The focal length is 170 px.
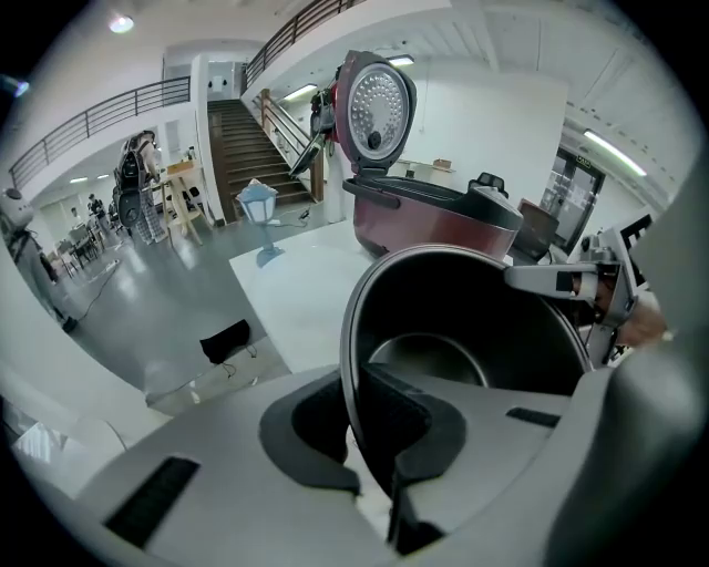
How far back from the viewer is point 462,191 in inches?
80.33

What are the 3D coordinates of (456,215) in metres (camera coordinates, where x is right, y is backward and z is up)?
(0.147, -0.211, 0.098)

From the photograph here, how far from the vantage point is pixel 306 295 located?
30.6cm

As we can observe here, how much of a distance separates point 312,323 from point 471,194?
0.996 ft

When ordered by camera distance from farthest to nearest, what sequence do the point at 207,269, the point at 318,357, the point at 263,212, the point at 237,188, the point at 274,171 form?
the point at 274,171 → the point at 237,188 → the point at 207,269 → the point at 263,212 → the point at 318,357

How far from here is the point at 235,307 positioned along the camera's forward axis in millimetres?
882

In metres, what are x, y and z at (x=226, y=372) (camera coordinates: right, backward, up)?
(-0.570, -0.580, -0.399)

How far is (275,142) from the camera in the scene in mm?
2445

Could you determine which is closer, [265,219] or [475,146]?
[265,219]

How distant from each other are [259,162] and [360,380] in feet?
11.213

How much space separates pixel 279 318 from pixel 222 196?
2.149 m

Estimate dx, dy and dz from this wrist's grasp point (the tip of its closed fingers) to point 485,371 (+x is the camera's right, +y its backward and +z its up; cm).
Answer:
(14.1, -3.9, -4.8)

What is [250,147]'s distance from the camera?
2214mm

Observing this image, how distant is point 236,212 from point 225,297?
1.443 m

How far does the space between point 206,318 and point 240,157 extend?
9.291 ft

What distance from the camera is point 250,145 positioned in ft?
7.289

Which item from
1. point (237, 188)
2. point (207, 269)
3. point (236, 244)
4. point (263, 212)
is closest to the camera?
point (263, 212)

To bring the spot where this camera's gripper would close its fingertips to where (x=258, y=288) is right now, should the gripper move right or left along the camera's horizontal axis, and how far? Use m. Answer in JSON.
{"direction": "left", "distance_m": 0.203}

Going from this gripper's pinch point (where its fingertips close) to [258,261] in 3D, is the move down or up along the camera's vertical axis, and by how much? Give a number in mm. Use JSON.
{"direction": "up", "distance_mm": 103}

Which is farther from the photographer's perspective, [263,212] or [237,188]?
[237,188]

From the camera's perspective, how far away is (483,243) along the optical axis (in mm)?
216

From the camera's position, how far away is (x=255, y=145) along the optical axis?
89.34 inches

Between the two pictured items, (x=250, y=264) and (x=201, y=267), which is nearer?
(x=250, y=264)

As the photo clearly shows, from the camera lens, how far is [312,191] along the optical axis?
2408 mm

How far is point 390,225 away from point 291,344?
0.259 meters

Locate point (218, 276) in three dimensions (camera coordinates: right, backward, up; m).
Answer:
(-1.039, -1.068, 0.049)

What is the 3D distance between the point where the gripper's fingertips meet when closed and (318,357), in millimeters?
132
